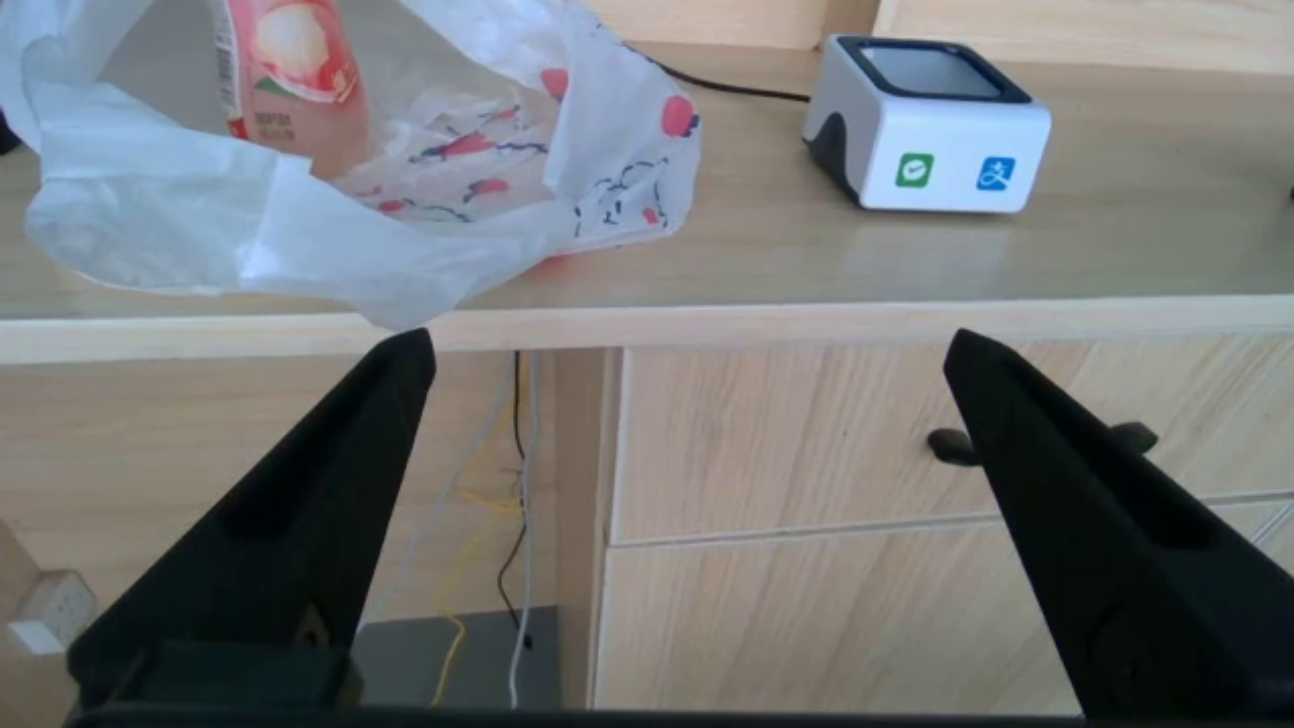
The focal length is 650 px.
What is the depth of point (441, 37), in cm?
42.3
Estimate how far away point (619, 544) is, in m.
0.390
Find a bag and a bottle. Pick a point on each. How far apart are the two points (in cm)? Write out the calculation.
Bag: pixel (536, 162), depth ≈ 32.9 cm
Bottle: pixel (294, 100), depth ≈ 33.9 cm
Difference in the image plane ≈ 13.4 cm
Depth difference = 33.9 - 32.9 = 1.0 cm
Total distance = √(difference in the image plane² + depth difference²) = √(13.4² + 1.0²) = 13.4 cm
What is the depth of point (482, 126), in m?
0.426
